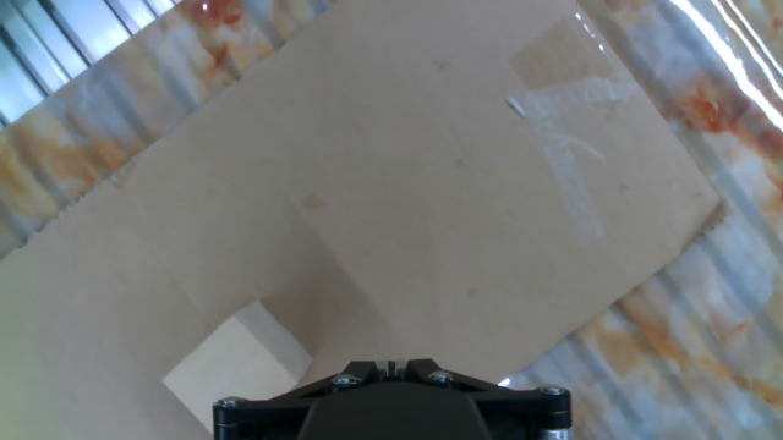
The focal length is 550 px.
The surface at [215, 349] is 6.8 cm above the table.
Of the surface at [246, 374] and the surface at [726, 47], the surface at [246, 374] is higher.
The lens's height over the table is 40.8 cm.
